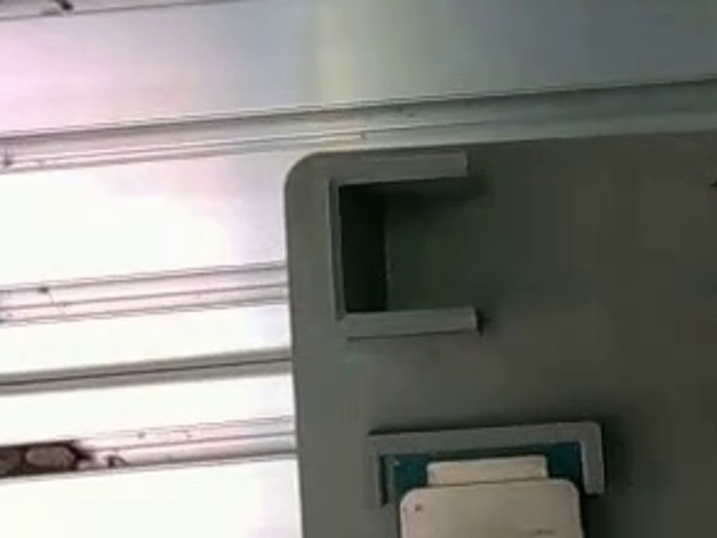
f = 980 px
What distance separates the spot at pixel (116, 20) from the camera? Approximately 26.8cm.
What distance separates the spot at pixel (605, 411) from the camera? Approximately 23.9cm.
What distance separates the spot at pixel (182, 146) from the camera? Approximately 26.6cm.
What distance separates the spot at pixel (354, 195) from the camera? Approximately 22.4cm.
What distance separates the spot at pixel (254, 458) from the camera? Approximately 25.7cm.
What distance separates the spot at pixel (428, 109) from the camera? Approximately 25.6cm.
